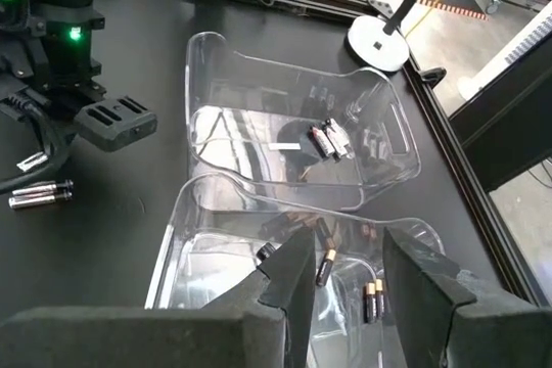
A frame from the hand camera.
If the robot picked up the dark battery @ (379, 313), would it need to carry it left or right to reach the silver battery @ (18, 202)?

Left.

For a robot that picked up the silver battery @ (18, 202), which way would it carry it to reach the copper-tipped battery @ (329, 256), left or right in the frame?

Right.

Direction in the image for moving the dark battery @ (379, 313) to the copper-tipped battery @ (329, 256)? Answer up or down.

Up.

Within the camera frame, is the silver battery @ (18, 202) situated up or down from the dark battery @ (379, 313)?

Up.

